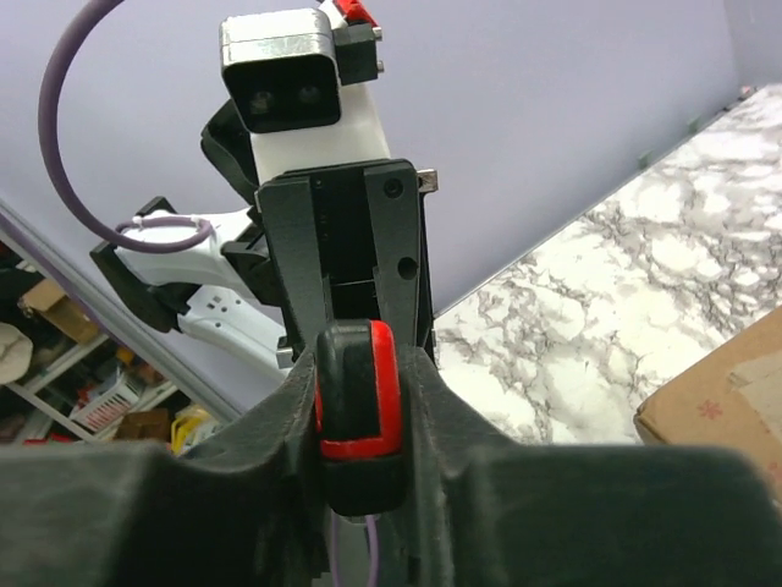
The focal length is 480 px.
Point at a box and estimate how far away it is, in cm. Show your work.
Pixel: (47, 300)
Edge pixels: (32, 288), (86, 343)
Size in pixels = sqrt((86 - 32)^2 + (343 - 288)^2) = 77 px
Real size ≈ 30.4 cm
Depth = focal length * real size / size in pixels = 480 * 30.4 / 77 = 189.5 cm
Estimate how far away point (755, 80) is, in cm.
79.5
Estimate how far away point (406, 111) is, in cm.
70.5
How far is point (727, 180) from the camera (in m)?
0.65
